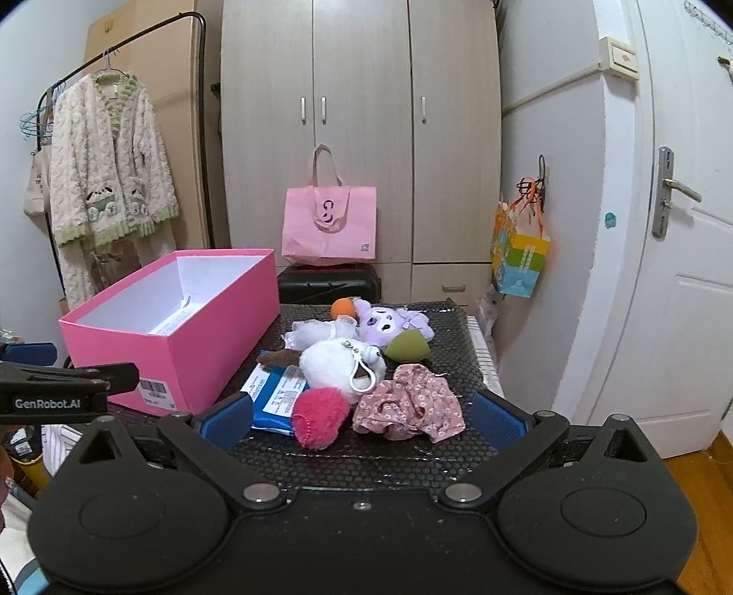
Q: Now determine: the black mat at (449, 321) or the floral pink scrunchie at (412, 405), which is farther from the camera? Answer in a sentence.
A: In terms of distance to the camera, between the black mat at (449, 321) and the floral pink scrunchie at (412, 405) the larger belongs to the black mat.
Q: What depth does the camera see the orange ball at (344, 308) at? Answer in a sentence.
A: From where the picture was taken, the orange ball at (344, 308) is about 0.479 m away.
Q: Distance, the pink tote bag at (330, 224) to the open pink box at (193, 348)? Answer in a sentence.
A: The distance separating the pink tote bag at (330, 224) and the open pink box at (193, 348) is roughly 0.862 m.
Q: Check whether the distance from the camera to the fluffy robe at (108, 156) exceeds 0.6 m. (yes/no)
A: yes
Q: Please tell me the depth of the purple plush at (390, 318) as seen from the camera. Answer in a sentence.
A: Along the camera's viewing axis, the purple plush at (390, 318) is 0.449 m out.
